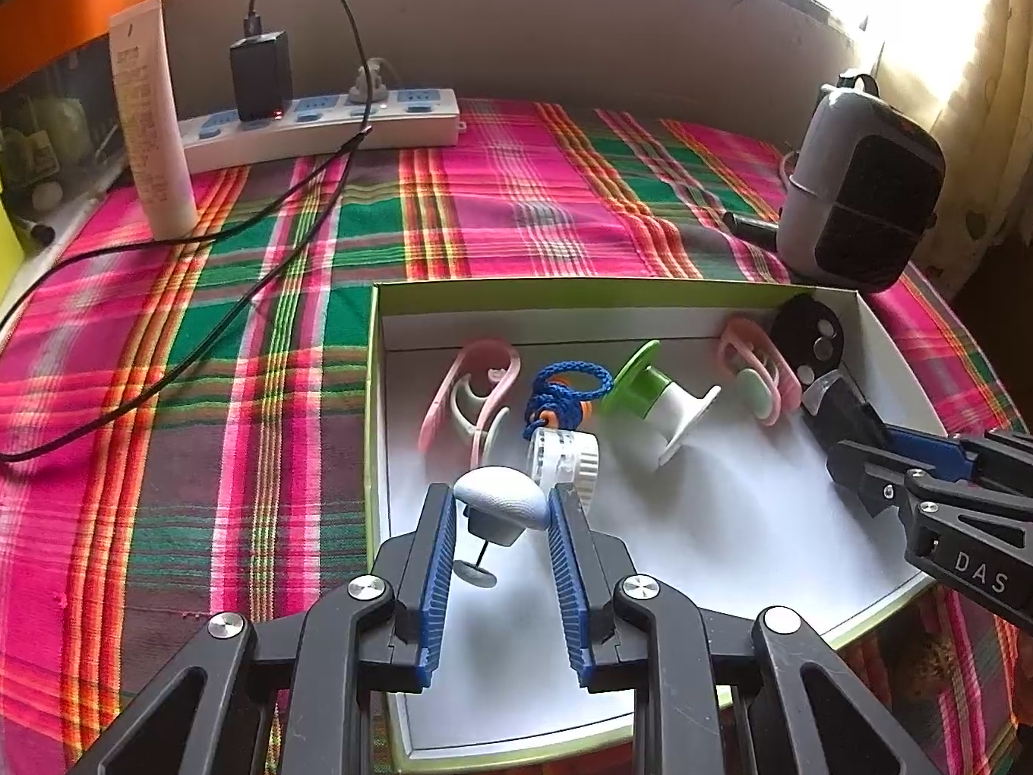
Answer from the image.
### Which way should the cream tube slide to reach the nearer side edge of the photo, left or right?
left

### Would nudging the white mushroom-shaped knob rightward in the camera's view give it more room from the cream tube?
yes

